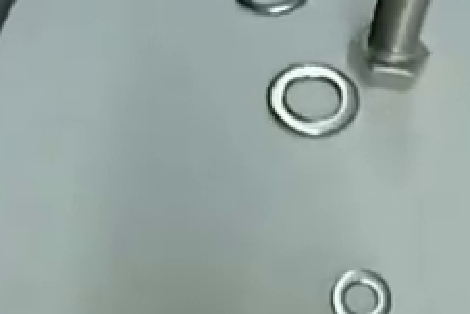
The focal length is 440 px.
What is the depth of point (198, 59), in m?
0.182
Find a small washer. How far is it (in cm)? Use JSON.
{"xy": [302, 73], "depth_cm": 17.5}
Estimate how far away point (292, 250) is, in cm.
14.7
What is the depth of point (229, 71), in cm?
17.8
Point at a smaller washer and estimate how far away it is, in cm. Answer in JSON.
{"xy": [356, 277], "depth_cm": 14.2}
